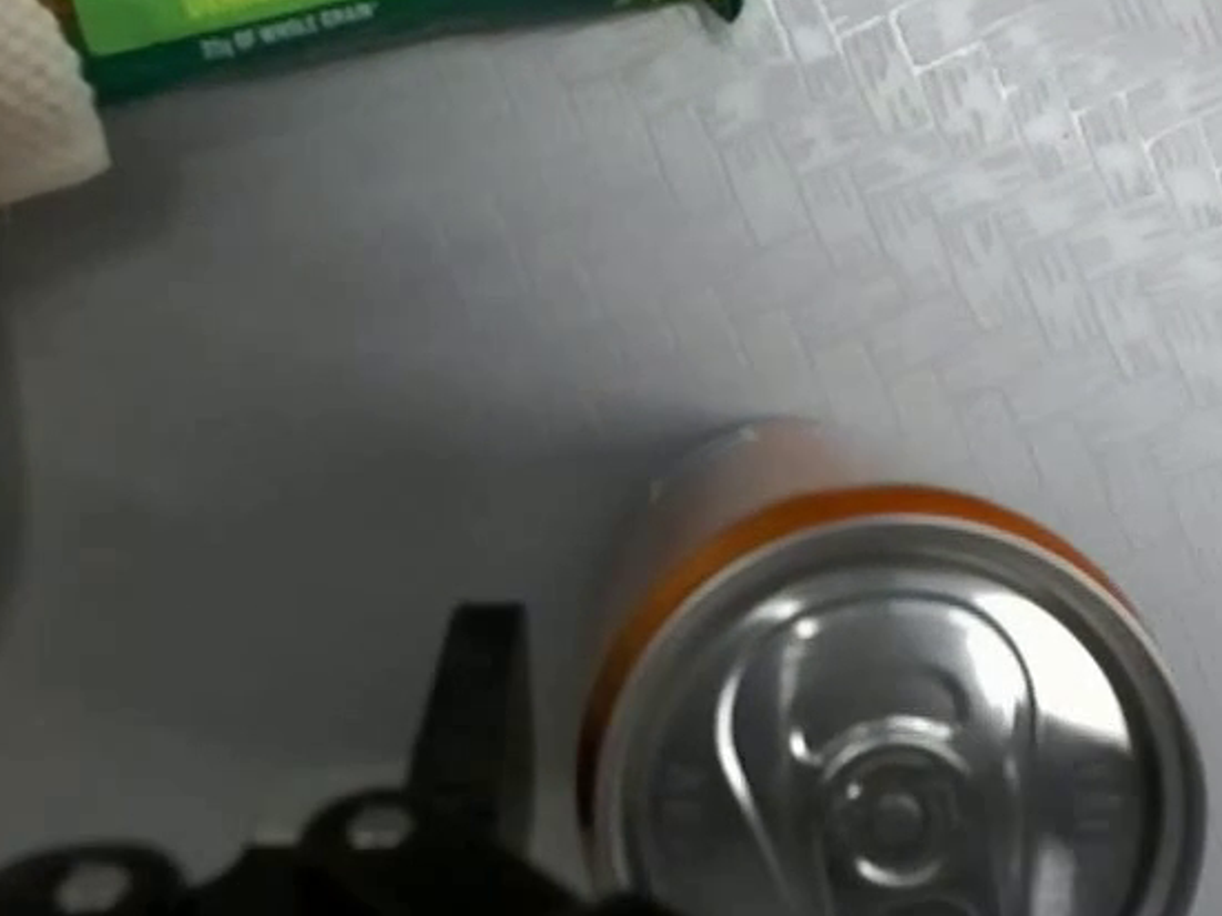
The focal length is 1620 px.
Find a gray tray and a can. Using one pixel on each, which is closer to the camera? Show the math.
Gray tray: at (1096, 209), depth ≈ 23.8 cm
Can: at (888, 757), depth ≈ 14.0 cm
Depths: 14.0 < 23.8
Closer: can
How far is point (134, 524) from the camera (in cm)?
24.3
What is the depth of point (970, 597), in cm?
14.0
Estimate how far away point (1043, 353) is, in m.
0.241
